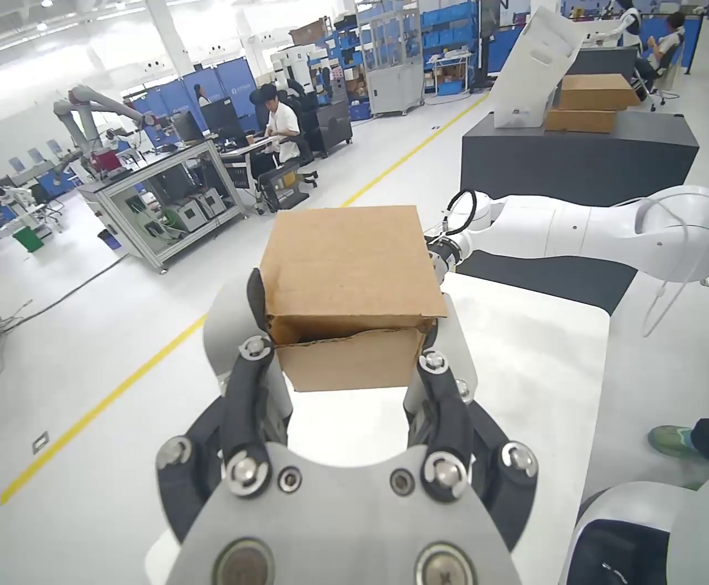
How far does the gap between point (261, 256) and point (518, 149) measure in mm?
2156

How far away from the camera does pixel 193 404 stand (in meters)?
1.495

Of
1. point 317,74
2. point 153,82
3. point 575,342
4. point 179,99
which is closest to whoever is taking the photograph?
point 575,342

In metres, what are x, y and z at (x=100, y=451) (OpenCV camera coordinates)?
(-1.402, 0.886, 1.399)

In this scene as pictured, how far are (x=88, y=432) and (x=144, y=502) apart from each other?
738 mm

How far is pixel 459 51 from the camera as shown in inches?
206.90

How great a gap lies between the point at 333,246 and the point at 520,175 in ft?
4.006

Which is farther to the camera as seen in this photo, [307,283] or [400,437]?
[400,437]

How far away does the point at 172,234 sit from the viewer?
2781 mm

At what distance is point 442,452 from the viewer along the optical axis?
0.065 m

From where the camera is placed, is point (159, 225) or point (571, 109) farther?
point (159, 225)

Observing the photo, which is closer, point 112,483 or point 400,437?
point 400,437

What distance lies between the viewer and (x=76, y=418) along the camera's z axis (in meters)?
1.610

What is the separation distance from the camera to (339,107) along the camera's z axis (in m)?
4.283

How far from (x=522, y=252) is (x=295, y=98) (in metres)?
4.520

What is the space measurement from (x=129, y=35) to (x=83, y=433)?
7.859 m

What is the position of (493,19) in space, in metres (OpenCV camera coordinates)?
(2.993, -5.631, 4.863)

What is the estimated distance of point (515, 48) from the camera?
83.6 centimetres

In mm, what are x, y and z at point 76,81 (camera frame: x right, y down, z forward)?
(-5603, -4468, 4804)

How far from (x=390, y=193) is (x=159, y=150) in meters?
2.705

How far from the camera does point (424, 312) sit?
0.104 metres

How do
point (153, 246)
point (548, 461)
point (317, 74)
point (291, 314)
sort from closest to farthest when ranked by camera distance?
point (291, 314) < point (548, 461) < point (153, 246) < point (317, 74)

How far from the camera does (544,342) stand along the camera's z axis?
23.42 inches
